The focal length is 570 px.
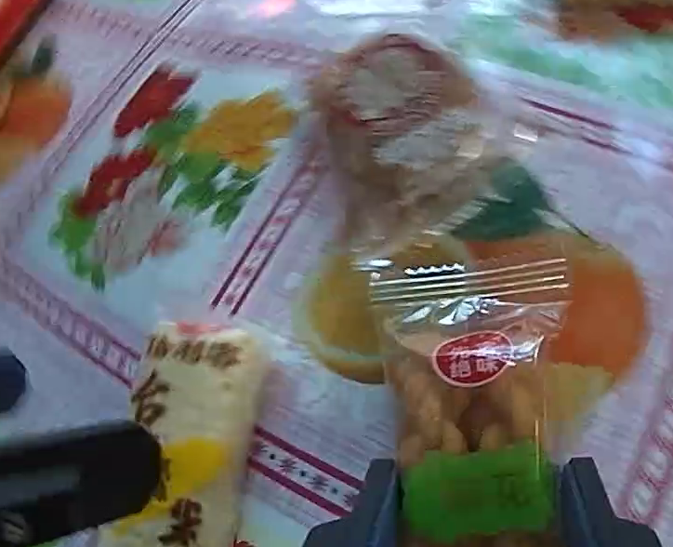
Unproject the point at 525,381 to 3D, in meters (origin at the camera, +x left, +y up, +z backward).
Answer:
(-0.044, -0.025, -0.126)

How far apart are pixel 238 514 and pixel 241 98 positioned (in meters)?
0.15

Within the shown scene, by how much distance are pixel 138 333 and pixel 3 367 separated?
51mm

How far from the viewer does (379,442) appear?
143mm

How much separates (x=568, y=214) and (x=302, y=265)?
3.19 inches

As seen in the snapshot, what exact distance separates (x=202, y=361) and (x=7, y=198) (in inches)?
6.18

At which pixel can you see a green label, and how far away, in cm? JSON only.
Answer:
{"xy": [474, 464], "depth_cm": 11.5}

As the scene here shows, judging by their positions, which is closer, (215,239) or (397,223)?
(397,223)

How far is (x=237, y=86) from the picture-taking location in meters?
0.23

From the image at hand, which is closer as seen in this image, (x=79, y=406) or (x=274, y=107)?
(x=79, y=406)

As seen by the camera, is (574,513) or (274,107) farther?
(274,107)

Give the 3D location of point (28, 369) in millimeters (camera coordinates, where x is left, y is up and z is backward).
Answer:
(120, -32, -194)

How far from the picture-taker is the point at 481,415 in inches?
4.86

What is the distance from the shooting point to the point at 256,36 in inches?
9.43

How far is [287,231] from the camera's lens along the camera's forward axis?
0.18 meters

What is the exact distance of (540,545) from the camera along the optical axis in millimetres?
106

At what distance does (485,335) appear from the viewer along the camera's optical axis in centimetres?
13.7

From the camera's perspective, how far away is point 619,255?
14.6 centimetres
